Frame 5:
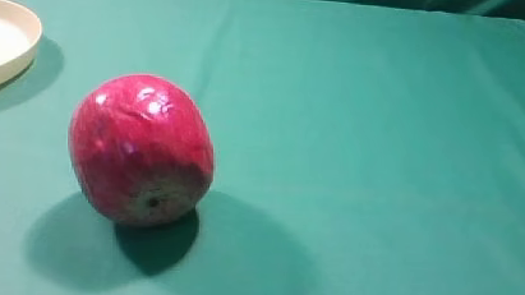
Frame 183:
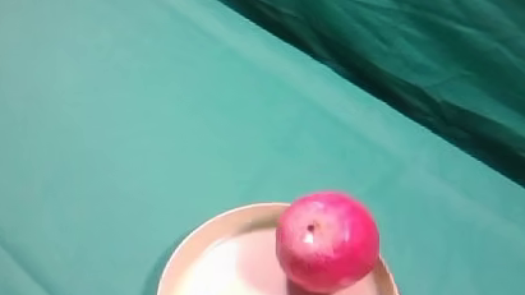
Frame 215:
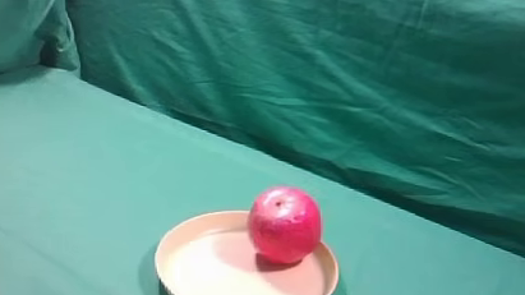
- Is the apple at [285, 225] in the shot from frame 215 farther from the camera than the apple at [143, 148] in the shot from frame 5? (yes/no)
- yes
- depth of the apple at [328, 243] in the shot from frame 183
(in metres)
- roughly 0.422 metres
